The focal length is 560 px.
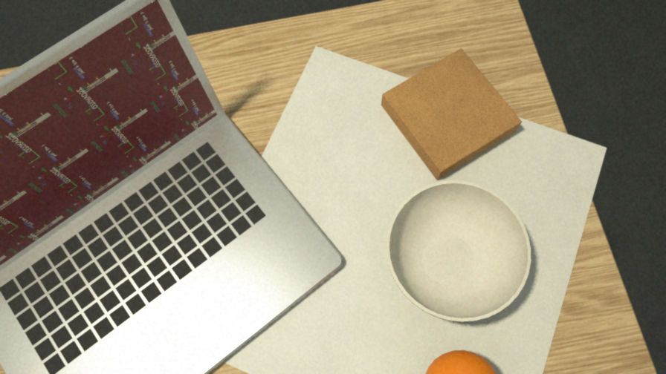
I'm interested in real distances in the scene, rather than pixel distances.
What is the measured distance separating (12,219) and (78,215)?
0.072 metres

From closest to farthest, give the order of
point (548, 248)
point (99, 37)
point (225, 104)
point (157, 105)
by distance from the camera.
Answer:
point (99, 37) < point (157, 105) < point (548, 248) < point (225, 104)

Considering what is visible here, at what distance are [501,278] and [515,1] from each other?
357mm

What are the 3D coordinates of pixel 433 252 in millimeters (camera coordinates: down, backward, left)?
(70, -593, -107)

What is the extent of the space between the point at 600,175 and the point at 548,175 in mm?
877

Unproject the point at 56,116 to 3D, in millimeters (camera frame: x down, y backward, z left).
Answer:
(-61, -485, 239)

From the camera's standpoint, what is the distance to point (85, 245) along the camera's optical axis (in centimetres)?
59.5

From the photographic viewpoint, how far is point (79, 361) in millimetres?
557

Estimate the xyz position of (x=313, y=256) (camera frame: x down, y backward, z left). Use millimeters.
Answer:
(73, -586, 21)

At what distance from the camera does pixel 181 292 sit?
1.893 ft

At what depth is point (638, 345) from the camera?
0.564 meters

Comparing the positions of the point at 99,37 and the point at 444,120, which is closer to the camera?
the point at 99,37

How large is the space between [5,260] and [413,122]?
0.454m

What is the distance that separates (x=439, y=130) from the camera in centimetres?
61.2

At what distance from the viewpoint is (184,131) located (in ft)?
2.024

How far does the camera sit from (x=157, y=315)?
0.570 meters

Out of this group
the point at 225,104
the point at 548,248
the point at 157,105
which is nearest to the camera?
the point at 157,105

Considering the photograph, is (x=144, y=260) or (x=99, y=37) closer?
(x=99, y=37)

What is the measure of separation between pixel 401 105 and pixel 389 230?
15.6 centimetres

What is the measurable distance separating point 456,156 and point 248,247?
0.242 meters

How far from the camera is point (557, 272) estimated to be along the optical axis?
0.588 m

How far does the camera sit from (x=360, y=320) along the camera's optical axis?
0.576 metres

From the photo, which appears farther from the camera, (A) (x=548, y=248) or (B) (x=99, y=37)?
(A) (x=548, y=248)
